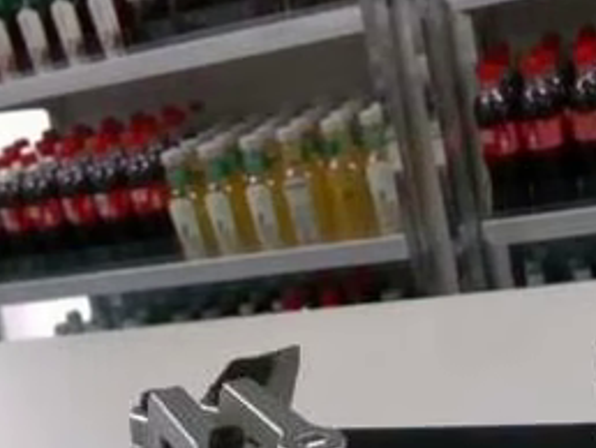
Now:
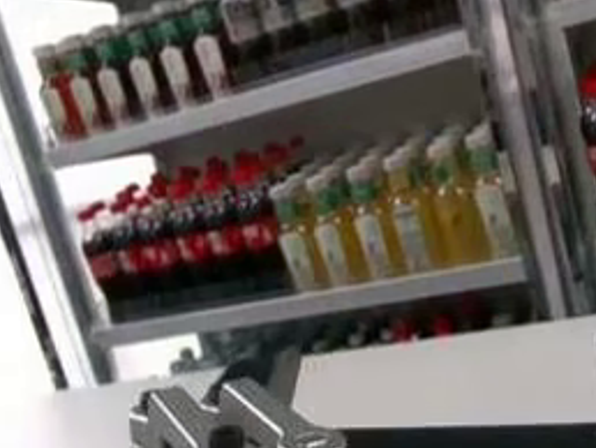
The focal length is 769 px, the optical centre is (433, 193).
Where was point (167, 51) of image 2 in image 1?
[58, 4]
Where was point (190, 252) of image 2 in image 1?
[76, 214]
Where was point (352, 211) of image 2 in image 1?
[244, 180]
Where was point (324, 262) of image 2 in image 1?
[214, 230]
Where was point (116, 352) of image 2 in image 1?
[4, 312]
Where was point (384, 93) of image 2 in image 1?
[288, 62]
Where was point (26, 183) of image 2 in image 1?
out of view
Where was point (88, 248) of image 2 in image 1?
out of view
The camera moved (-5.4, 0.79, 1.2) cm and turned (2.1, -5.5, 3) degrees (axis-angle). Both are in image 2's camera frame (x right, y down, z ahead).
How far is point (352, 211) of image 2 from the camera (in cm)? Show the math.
Match in image 1: (244, 180)
Lens distortion: small
With the camera's turn undone = (244, 180) rotated by (-2.1, 5.5, -3) degrees = (321, 216)
Parallax in x = 321 - 352 = -31 px
Pixels from centre = 321 - 433 = -112 px
Depth = (focal length * move right - pixels from centre * move ahead) / parallax = (769 * (-5.4) - (-112) * 1.2) / (-31) = (-4152.6 - (-134.4)) / (-31) = -4018.2 / (-31) = 129.6 cm
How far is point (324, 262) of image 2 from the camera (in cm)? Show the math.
Match in image 1: (214, 230)
Lens distortion: small
With the camera's turn undone = (214, 230) rotated by (-2.1, 5.5, -3) degrees = (294, 266)
Parallax in x = 294 - 324 = -30 px
Pixels from centre = 294 - 433 = -139 px
Depth = (focal length * move right - pixels from centre * move ahead) / parallax = (769 * (-5.4) - (-139) * 1.2) / (-30) = (-4152.6 - (-166.8)) / (-30) = -3985.8 / (-30) = 132.9 cm
